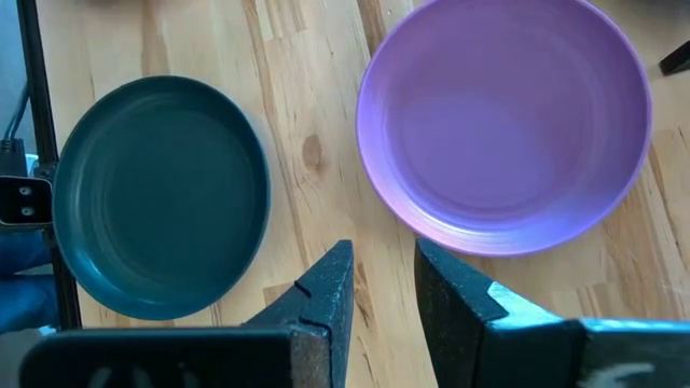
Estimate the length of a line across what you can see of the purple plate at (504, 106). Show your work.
True size ≈ 19.5 cm
Edge pixels: (357, 127), (650, 127)
Apparent size = 650 - 357 = 293 px
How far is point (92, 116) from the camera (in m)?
0.296
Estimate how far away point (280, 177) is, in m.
0.296
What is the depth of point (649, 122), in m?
0.226
